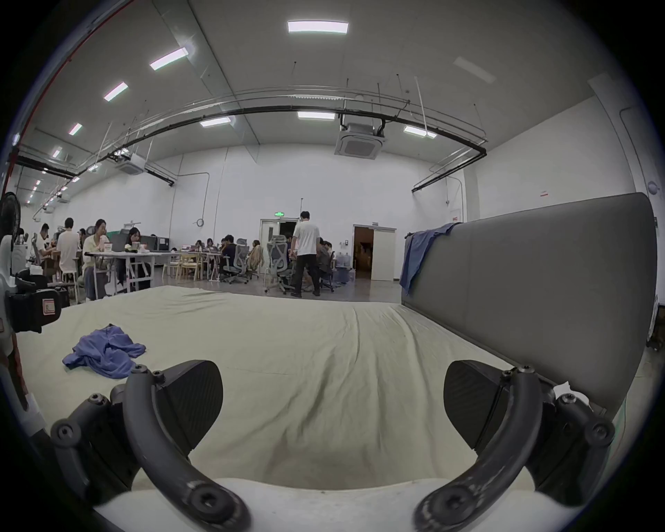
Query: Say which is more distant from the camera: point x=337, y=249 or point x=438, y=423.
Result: point x=337, y=249
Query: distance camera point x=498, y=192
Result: 5.03 m
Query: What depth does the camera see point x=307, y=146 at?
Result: 6.92 m
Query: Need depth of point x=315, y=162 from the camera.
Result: 6.99 m
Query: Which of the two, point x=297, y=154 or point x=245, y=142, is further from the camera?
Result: point x=297, y=154
